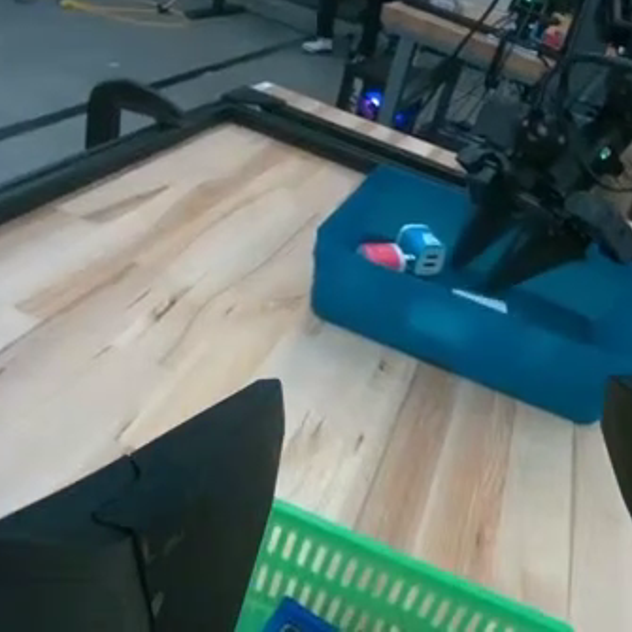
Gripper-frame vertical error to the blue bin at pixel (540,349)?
Down 129 mm
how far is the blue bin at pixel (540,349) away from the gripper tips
343 mm
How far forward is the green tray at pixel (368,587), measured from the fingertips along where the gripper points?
110 mm
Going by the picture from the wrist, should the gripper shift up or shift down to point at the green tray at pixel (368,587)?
Down
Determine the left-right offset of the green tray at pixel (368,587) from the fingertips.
Left 23 mm
